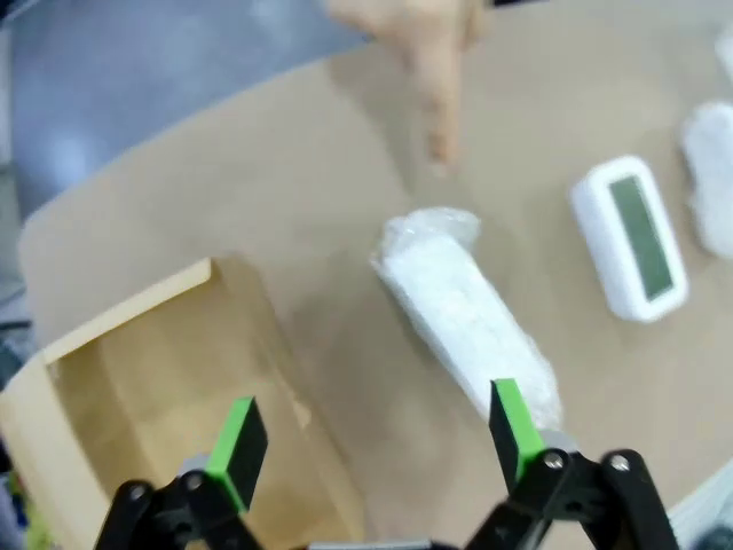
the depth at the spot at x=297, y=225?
Roughly 35.3 cm from the viewpoint.
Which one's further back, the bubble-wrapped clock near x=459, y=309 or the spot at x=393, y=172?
The spot at x=393, y=172, it's more distant.
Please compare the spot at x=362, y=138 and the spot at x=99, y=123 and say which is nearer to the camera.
That's the spot at x=362, y=138.
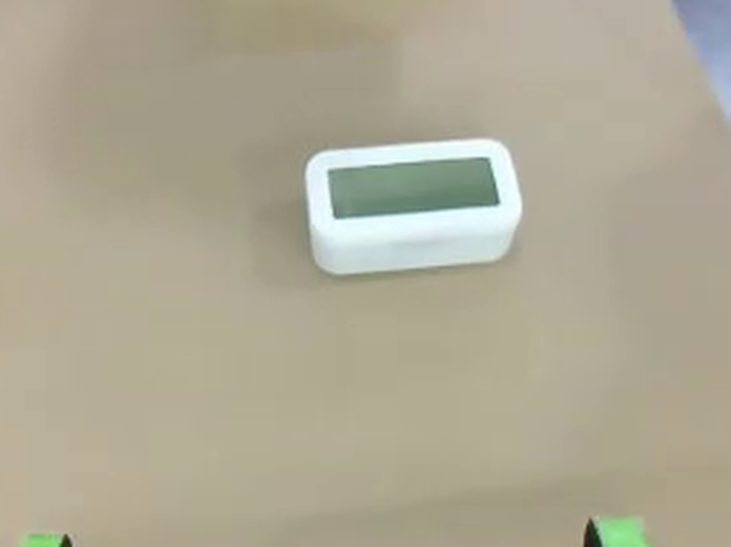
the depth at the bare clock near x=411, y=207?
Roughly 60.7 cm from the viewpoint.
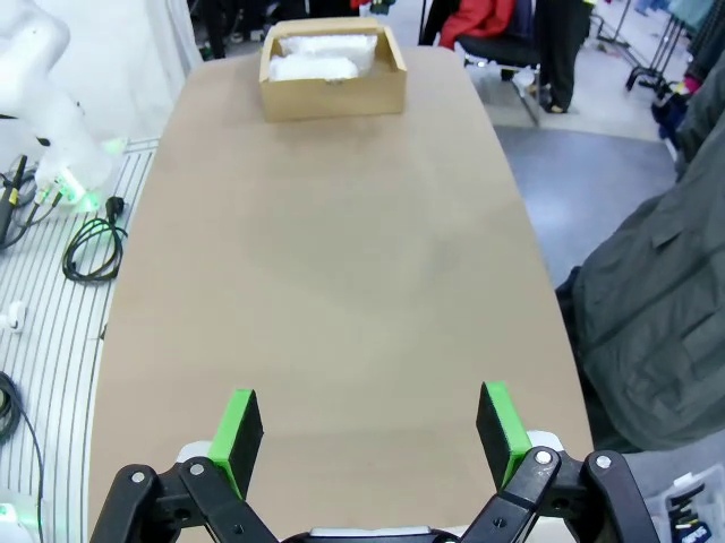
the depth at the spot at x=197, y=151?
Roughly 64.2 cm from the viewpoint.
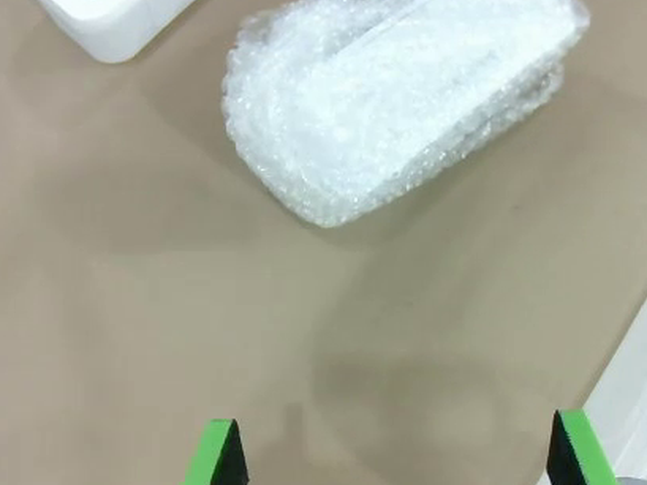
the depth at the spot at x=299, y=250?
Roughly 26.7 cm from the viewpoint.
